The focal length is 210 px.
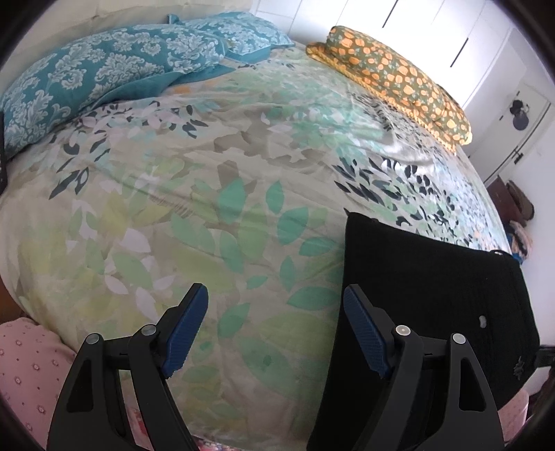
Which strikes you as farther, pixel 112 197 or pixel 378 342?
pixel 112 197

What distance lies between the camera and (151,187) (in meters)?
0.221

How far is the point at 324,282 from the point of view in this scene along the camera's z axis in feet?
0.721

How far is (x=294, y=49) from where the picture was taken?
885mm

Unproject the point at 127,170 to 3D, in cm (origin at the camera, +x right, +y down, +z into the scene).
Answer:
(-19.2, -7.7, 22.2)

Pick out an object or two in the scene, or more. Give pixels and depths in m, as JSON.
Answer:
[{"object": "leaf-patterned bedspread", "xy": [208, 208], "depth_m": 0.230}, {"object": "folded orange-flowered blanket", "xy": [399, 80], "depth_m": 0.696}]

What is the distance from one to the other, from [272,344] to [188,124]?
34.2 centimetres

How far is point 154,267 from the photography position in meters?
0.176

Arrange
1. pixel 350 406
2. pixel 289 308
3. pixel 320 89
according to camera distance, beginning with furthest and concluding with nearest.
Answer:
1. pixel 320 89
2. pixel 289 308
3. pixel 350 406

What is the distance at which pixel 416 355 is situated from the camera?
0.054 meters

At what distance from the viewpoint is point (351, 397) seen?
0.128 m

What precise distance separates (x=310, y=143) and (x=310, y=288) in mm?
279

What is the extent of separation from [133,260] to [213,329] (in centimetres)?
10.1

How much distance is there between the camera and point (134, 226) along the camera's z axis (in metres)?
0.190

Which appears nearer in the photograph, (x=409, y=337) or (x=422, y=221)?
(x=409, y=337)

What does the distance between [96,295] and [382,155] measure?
0.576 meters

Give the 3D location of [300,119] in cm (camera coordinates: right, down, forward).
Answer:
(5.7, -23.6, 41.5)

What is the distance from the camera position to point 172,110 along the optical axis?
0.314 meters
